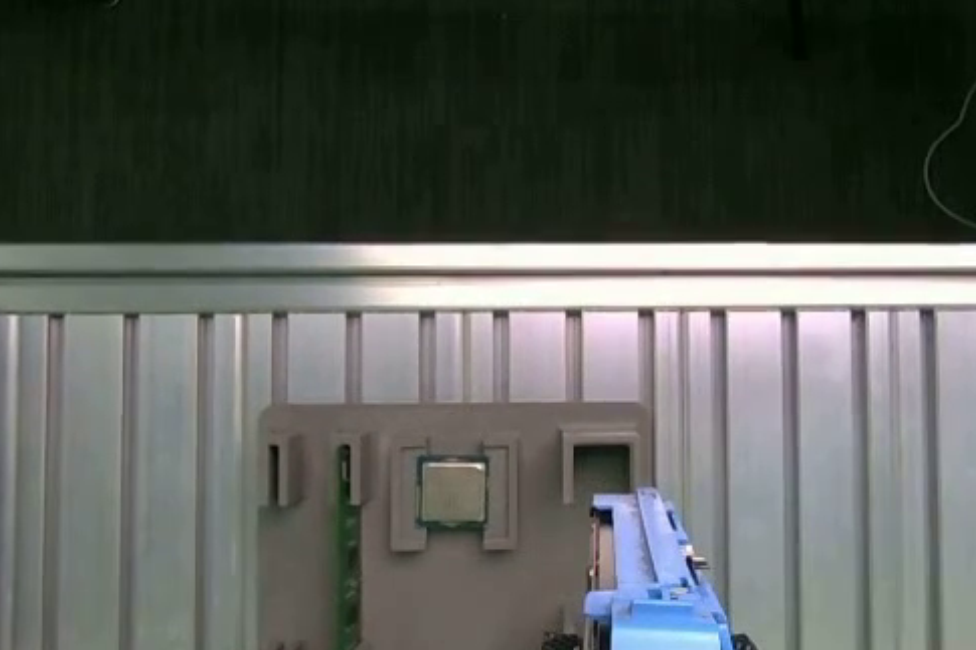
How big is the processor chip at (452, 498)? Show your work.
Actual span ~ 3.6 cm
Edges: (452, 457), (452, 528)
Apparent span = 528 - 457 = 71 px
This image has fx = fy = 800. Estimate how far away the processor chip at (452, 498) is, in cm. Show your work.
Distance = focal length * actual span / apparent span = 800 * 3.6 / 71 = 40.6 cm
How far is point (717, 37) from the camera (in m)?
1.283
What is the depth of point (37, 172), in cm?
123.6
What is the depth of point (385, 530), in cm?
41.5
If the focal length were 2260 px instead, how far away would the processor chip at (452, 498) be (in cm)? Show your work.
Distance = focal length * actual span / apparent span = 2260 * 3.6 / 71 = 114.6 cm
